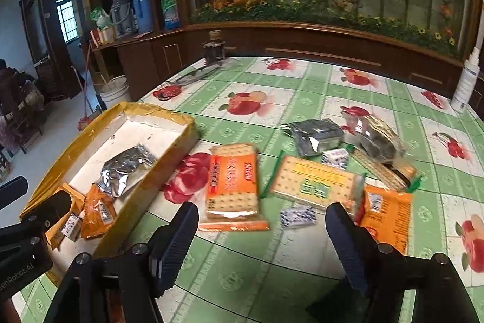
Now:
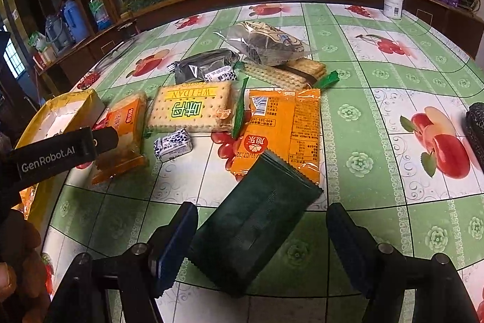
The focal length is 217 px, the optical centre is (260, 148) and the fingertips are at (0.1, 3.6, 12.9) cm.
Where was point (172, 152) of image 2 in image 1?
[299, 225]
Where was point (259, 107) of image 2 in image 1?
[375, 204]
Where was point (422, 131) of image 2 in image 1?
[466, 235]
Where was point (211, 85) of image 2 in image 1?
[340, 173]
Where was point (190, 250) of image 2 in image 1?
[318, 311]
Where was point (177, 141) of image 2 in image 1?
[307, 218]
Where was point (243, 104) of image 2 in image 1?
[361, 196]
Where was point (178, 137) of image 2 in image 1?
[308, 214]
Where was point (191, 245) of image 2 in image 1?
[320, 307]
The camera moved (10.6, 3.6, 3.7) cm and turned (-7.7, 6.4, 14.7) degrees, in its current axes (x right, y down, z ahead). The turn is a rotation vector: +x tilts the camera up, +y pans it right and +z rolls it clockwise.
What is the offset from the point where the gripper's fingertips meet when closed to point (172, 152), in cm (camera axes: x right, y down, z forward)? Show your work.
In image 1: (299, 225)
Lens distortion: too large to triangulate
Depth ≈ 17.7 cm
Right of the camera ≈ -7.7 cm
Down from the camera ≈ 0.4 cm
From the fingertips = (right, down, depth) − fingertips = (-7.7, 0.4, 17.7) − (0.1, 3.6, 12.9) = (-7.8, -3.2, 4.8) cm
Would closing now pinch that exact spot? no
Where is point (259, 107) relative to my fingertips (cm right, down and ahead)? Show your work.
In image 1: (375, 204)
Lens distortion: too large to triangulate
Depth ≈ 17.7 cm
Right of the camera = (x − centre x) × depth ÷ focal length = (259 − 260) × 17.7 ÷ 217 = -0.1 cm
Down from the camera = (y − centre y) × depth ÷ focal length = (107 − 148) × 17.7 ÷ 217 = -3.3 cm
From the fingertips = (right, down, depth) − fingertips = (-0.1, -3.3, 17.7) − (0.1, 3.6, 12.9) = (-0.2, -6.9, 4.8) cm
Would closing now pinch that exact spot? no
